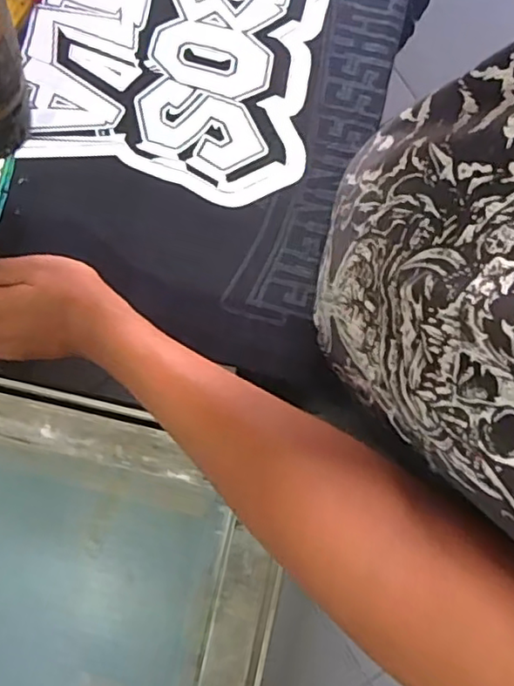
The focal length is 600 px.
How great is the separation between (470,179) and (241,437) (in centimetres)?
18.5

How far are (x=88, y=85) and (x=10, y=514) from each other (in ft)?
1.098

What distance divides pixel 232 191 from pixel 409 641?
12.11 inches

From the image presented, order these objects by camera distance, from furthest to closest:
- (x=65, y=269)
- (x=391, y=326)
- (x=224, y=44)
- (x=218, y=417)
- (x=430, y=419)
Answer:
1. (x=224, y=44)
2. (x=65, y=269)
3. (x=218, y=417)
4. (x=391, y=326)
5. (x=430, y=419)

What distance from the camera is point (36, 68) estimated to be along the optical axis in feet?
1.481

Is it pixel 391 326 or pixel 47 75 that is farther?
pixel 47 75

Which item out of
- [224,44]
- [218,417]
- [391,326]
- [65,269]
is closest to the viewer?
[391,326]

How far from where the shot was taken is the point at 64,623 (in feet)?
1.575

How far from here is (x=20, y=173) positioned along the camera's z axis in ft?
1.505

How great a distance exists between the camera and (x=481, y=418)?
273 mm

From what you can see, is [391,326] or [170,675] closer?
[391,326]

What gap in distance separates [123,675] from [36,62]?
0.467 metres

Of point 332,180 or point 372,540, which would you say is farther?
point 332,180

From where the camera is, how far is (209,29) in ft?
1.490

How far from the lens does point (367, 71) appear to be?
458 mm

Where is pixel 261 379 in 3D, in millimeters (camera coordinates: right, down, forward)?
(2, 22, 473)

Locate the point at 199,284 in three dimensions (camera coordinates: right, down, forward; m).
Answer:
(-0.047, -0.049, 0.472)

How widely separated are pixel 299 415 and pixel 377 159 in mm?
161

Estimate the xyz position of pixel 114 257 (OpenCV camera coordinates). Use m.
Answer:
(-0.115, -0.071, 0.474)

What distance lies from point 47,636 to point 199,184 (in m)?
0.346

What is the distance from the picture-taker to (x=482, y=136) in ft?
0.910

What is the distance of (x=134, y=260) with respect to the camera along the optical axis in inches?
18.63

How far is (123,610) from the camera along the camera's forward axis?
48.3 centimetres
